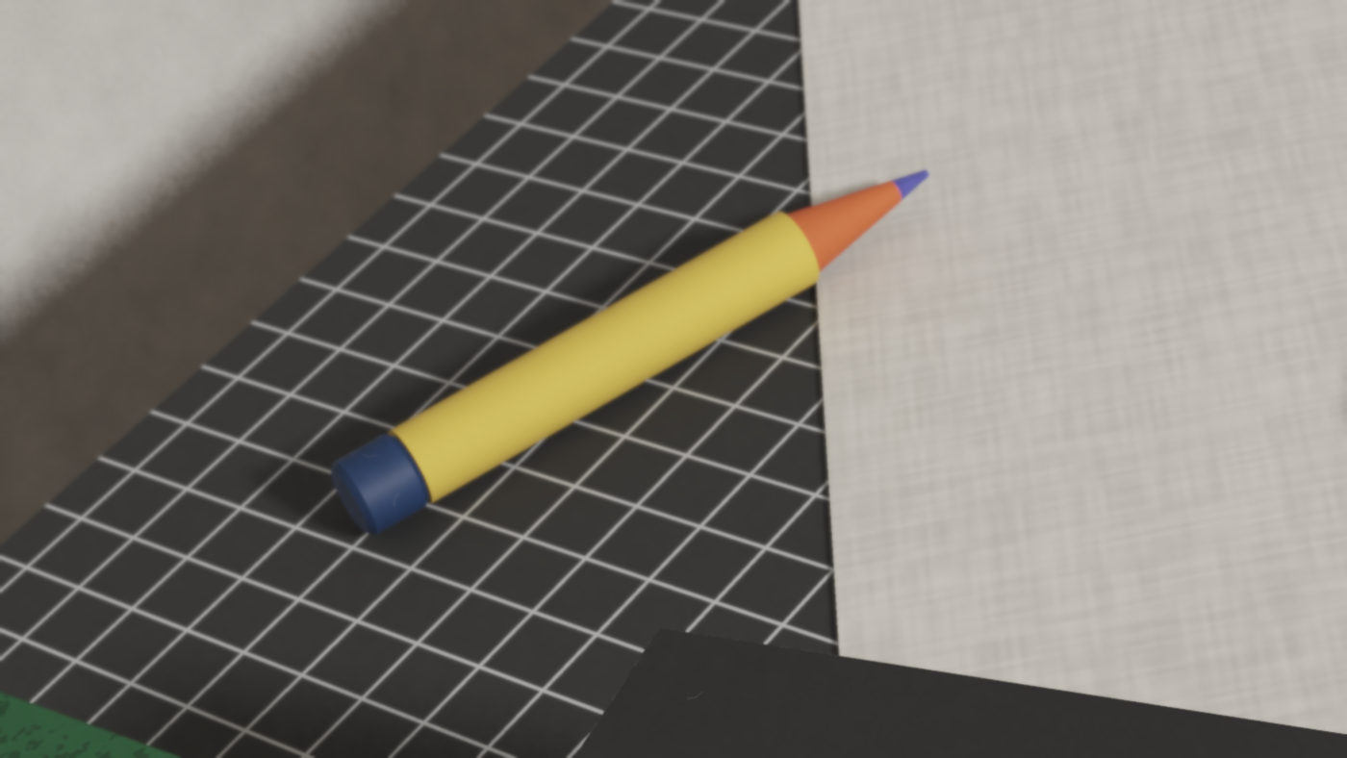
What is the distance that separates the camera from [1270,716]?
1.501 feet

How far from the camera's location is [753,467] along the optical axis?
52.7cm

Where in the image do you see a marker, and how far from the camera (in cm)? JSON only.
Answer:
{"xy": [603, 357], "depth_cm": 54.0}

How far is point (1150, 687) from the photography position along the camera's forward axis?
18.41 inches

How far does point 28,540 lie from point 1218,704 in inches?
7.92

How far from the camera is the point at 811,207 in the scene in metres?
0.557

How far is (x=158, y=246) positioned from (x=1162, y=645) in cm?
38.5

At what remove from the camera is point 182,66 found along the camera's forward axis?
2.618 ft

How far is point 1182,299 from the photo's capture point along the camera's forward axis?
0.531 metres

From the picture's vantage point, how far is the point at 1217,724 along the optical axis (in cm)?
37.1

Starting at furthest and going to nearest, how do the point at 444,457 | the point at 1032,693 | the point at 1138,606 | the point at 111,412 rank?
the point at 111,412, the point at 444,457, the point at 1138,606, the point at 1032,693

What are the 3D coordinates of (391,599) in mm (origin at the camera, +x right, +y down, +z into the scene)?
(-42, 33, 525)

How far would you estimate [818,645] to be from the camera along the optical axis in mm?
492

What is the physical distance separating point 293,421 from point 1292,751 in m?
0.240

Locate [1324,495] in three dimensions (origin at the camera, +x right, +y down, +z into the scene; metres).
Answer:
(0.091, 0.016, 0.489)

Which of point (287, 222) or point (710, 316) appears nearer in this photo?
point (710, 316)

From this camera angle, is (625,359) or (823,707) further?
(625,359)
